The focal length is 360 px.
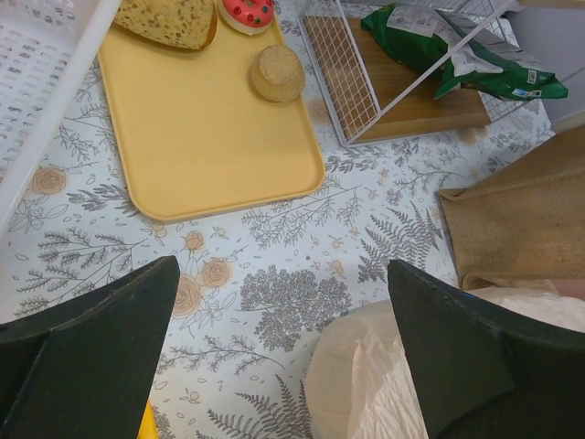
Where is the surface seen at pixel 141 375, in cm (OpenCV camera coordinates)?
(-4.6, 4.9, 11.3)

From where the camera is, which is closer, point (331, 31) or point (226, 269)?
point (226, 269)

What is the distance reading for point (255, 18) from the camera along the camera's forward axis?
16.77 inches

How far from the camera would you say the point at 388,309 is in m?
0.318

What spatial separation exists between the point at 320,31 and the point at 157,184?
312 millimetres

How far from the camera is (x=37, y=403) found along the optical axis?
67 mm

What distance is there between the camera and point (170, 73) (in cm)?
39.4

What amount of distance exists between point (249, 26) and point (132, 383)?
0.431 m

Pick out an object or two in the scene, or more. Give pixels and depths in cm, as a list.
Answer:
- pale tray (202, 128): 39.3 cm

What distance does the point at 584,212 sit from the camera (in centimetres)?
38.8

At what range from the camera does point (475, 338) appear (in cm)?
8.1

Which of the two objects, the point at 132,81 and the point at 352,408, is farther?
the point at 132,81

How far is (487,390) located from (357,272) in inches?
13.95

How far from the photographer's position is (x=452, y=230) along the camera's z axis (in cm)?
48.6

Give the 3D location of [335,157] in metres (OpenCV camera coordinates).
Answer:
(0.063, -0.083, 0.456)

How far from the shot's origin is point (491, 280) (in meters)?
0.463

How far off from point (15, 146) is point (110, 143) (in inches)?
3.09

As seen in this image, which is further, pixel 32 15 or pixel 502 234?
pixel 502 234
